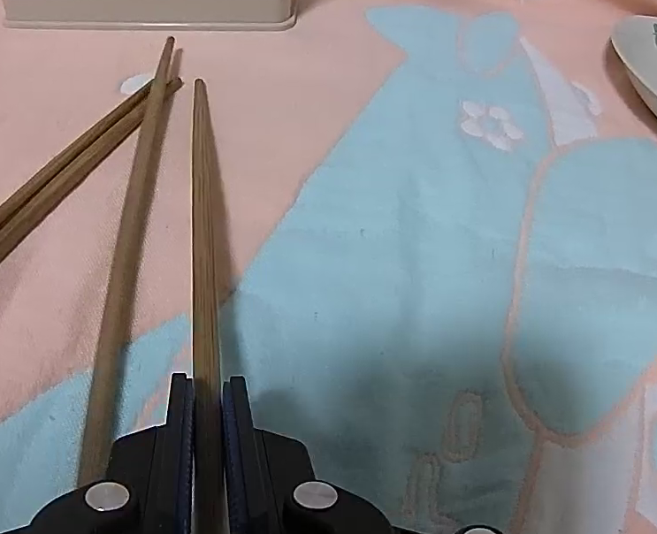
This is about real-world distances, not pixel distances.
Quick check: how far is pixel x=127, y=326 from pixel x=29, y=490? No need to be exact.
6 cm
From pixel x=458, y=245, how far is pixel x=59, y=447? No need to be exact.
15 cm
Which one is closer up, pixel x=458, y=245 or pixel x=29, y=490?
pixel x=29, y=490
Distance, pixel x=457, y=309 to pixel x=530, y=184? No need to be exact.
8 cm
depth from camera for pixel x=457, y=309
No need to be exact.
18 cm
